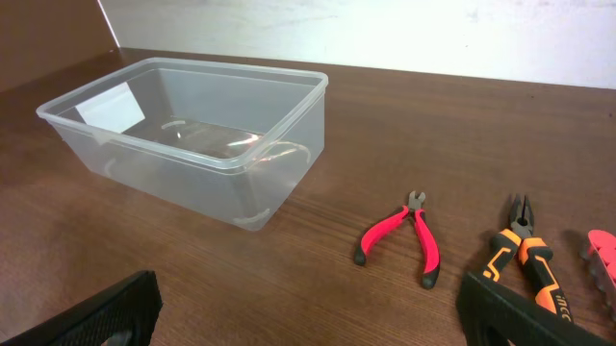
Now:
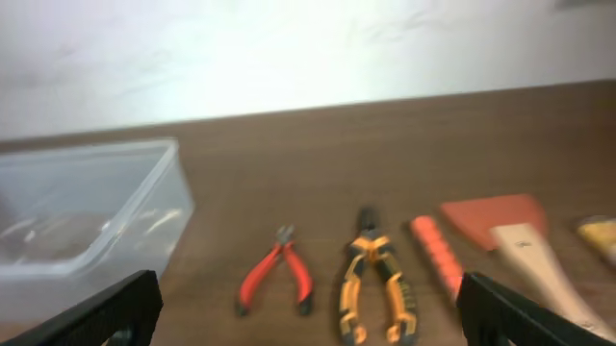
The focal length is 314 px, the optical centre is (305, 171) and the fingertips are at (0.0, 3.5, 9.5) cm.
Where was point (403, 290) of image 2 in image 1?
[559, 306]
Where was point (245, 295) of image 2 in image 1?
[366, 246]
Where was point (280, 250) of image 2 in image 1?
[408, 214]
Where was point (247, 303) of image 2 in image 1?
[367, 254]
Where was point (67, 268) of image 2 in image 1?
[223, 165]
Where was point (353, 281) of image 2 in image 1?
[493, 273]
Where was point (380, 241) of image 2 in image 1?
[534, 242]
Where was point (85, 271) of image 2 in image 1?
[234, 173]
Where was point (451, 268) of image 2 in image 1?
out of view
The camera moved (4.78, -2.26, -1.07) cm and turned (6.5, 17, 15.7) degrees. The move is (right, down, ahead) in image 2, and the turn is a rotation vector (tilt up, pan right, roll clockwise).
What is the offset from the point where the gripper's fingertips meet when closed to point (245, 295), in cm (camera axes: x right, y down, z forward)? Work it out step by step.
Match in image 1: (366, 246)
Lens distortion: small
Without the rotation = (366, 246) rotated by (-6.5, -17, -15.7) degrees = (297, 275)
Parallax in x = 297 − 245 = 52 px
Pixels from centre = 297 − 305 = -8 px
Depth = (focal length × move right − pixels from centre × move ahead) / parallax = (314 × 4.78 − (-8) × (-1.07)) / 52 = (1500.92 − 8.56) / 52 = 1492.36 / 52 = 28.7 cm
Right of the camera = (x − centre x) × depth / focal length = (245 − 305) × 28.7 / 314 = -5.5 cm
Down from the camera = (y − centre y) × depth / focal length = (295 − 171) × 28.7 / 314 = 11.3 cm
From the fingertips = (right, down, depth) − fingertips = (-5.5, 11.3, 28.7) − (0.0, 3.5, 9.5) = (-5.5, 7.8, 19.2) cm
Would closing now pinch that exact spot? no
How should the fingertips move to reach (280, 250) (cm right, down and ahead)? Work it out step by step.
Match in image 1: (408, 214)
Lens distortion: small
Without the rotation = (408, 214) rotated by (-6.5, -17, -15.7) degrees = (325, 231)
Parallax in x = 325 − 280 = 45 px
Pixels from centre = 325 − 305 = 20 px
Depth = (focal length × move right − pixels from centre × move ahead) / parallax = (314 × 4.78 − 20 × (-1.07)) / 45 = (1500.92 − (-21.4)) / 45 = 1522.32 / 45 = 33.8 cm
Right of the camera = (x − centre x) × depth / focal length = (280 − 305) × 33.8 / 314 = -2.7 cm
Down from the camera = (y − centre y) × depth / focal length = (250 − 171) × 33.8 / 314 = 8.5 cm
From the fingertips = (right, down, depth) − fingertips = (-2.7, 8.5, 33.8) − (0.0, 3.5, 9.5) = (-2.7, 5.0, 24.3) cm
Would closing now pinch that exact spot? no
